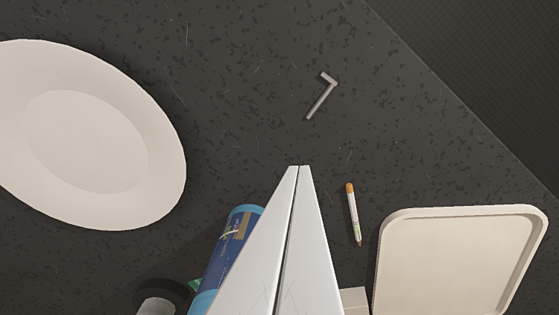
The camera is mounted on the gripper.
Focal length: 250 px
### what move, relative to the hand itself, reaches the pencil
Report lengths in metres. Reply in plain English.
Roughly 0.060 meters to the right, 0.171 meters down and 0.163 meters forward.

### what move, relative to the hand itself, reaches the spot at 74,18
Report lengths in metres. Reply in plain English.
Roughly 0.229 meters to the left, 0.069 meters up and 0.170 meters forward.

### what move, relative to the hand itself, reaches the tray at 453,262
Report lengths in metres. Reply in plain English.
Roughly 0.229 meters to the right, 0.279 meters down and 0.170 meters forward.

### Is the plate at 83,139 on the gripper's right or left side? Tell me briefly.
For the plate, it's left.

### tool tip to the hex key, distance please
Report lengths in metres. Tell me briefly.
About 0.169 meters.

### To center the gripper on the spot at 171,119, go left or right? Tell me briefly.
Pretty sure it's left.

